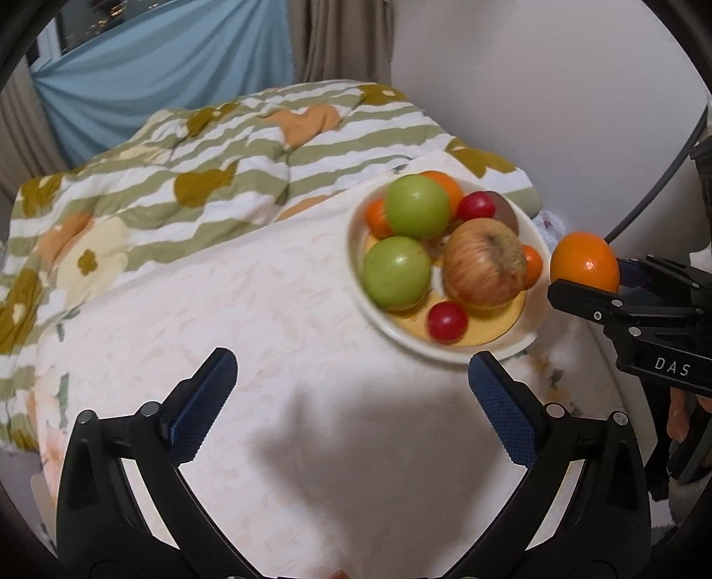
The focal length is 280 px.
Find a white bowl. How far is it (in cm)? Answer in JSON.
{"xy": [537, 308], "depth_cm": 19.7}
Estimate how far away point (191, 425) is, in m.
0.066
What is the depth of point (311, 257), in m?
0.251
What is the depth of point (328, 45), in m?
0.924
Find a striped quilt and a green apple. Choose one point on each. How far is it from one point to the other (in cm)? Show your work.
Striped quilt: pixel (208, 175), depth ≈ 55.6 cm
Green apple: pixel (396, 266), depth ≈ 18.5 cm
Gap in the image plane ≈ 43.6 cm
Depth gap = 55.6 - 18.5 = 37.1 cm
Straight-line distance = √(gap in the image plane² + depth gap²) = √(43.6² + 37.1²) = 57.2 cm
